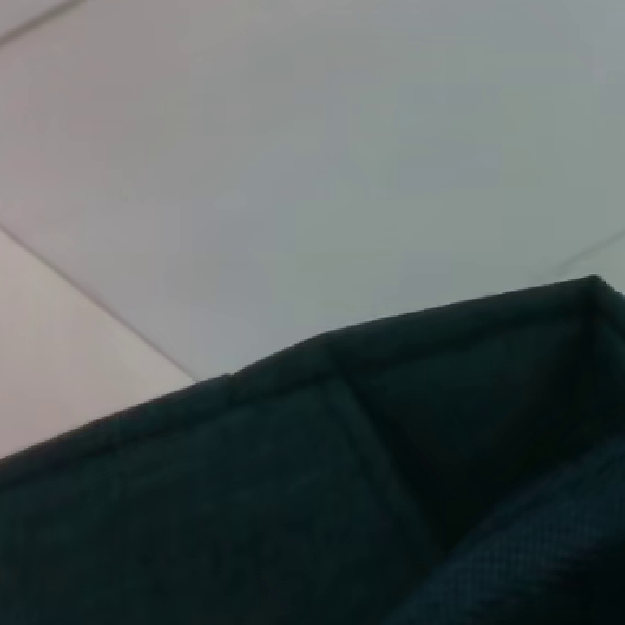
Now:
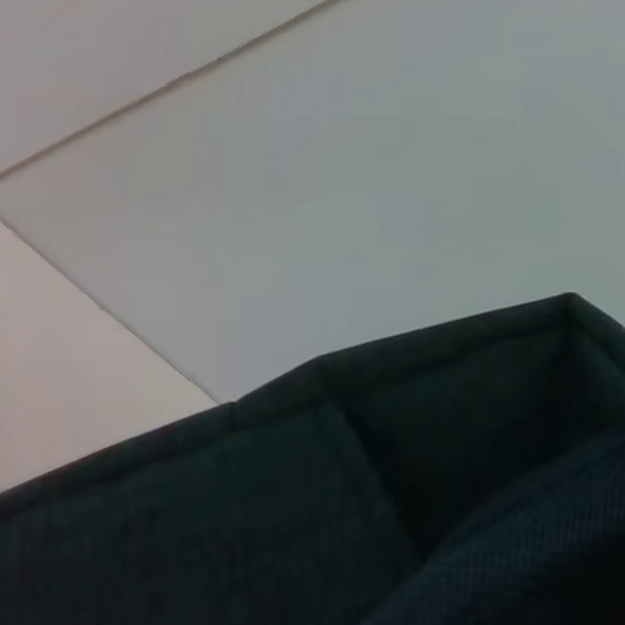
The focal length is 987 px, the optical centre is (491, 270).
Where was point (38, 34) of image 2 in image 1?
out of view
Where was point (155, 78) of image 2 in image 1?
out of view
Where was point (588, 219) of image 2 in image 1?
[527, 148]
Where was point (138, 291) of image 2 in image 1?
[53, 222]
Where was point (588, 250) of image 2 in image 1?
[528, 180]
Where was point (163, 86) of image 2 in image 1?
[65, 1]
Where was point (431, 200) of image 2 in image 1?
[362, 127]
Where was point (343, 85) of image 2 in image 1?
[262, 1]
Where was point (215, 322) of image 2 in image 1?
[137, 255]
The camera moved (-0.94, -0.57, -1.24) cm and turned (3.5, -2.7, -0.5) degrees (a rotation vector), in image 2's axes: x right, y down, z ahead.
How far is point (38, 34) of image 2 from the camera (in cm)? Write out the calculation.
In image 1: out of view, so can't triangulate
Depth by eye ≈ 37.1 cm
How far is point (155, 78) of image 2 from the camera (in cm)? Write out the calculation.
In image 1: out of view, so can't triangulate
Depth by eye ≈ 40.4 cm
